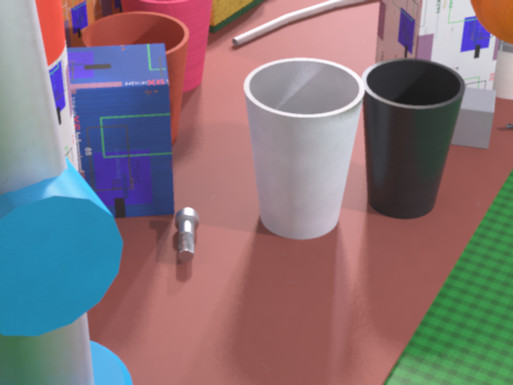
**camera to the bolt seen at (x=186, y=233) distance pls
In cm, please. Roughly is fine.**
68 centimeters

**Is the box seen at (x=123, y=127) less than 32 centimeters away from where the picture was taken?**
no

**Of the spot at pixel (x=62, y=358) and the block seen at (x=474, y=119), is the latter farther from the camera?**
yes

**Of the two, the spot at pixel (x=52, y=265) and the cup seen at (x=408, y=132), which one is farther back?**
the cup seen at (x=408, y=132)

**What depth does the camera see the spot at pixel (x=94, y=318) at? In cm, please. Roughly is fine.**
63 centimeters

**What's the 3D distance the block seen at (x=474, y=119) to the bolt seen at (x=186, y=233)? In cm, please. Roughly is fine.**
24 centimeters

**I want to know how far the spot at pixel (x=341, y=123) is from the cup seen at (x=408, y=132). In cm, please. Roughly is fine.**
5 centimeters

